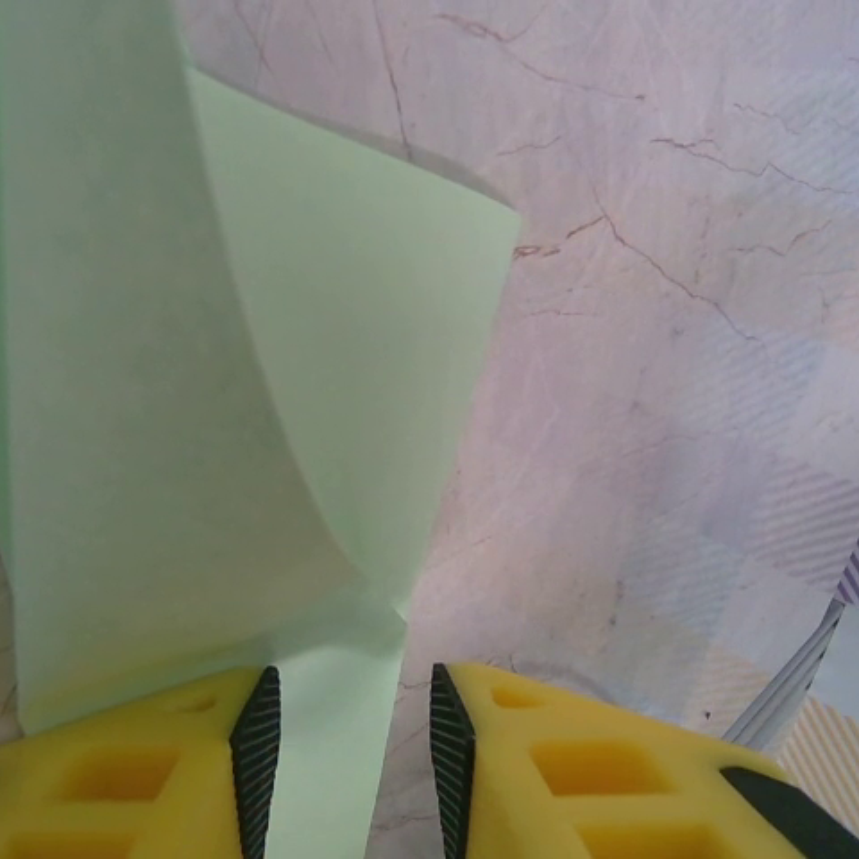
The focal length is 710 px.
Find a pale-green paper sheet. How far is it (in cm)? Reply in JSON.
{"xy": [208, 312], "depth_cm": 6.9}
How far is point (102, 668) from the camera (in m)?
0.07
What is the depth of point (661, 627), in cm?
20.9
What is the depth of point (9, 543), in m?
0.06
